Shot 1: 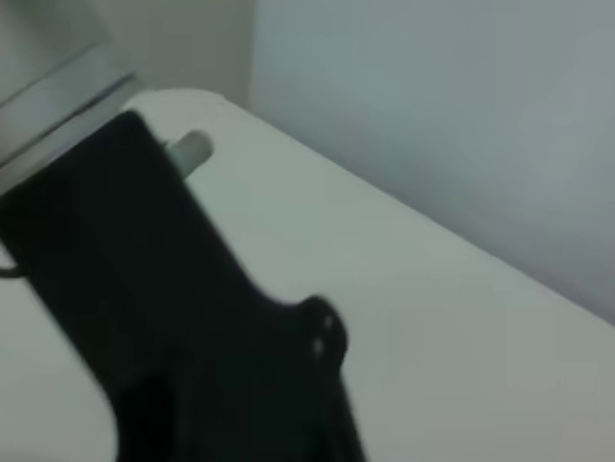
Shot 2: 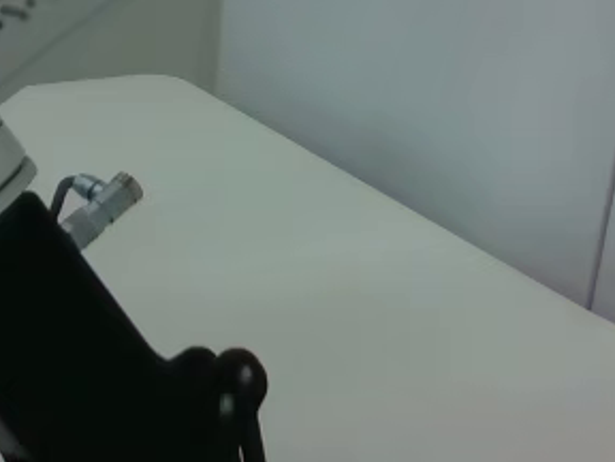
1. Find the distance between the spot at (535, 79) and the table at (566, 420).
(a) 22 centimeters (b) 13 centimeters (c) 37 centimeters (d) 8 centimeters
a
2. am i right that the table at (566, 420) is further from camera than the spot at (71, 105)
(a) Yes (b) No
b
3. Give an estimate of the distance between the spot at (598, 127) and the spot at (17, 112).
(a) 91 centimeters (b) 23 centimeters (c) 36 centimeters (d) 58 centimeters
c
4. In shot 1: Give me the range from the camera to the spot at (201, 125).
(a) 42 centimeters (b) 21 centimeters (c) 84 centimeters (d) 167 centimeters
c
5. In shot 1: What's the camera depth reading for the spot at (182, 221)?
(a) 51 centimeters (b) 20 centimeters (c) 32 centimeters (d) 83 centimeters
c
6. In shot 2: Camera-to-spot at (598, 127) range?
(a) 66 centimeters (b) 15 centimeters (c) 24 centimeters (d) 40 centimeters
a
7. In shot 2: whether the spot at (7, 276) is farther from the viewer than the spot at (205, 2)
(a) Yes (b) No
b
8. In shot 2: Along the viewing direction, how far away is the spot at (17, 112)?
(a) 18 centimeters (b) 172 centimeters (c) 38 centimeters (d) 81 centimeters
d
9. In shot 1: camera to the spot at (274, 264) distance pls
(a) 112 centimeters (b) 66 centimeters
b
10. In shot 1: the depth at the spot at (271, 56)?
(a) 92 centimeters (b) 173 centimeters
a
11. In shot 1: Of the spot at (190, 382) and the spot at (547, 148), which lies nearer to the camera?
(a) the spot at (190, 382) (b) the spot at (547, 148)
a
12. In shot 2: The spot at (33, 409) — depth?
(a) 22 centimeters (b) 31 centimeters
b
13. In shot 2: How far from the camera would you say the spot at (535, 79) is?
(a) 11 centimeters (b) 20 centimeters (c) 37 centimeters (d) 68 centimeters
d
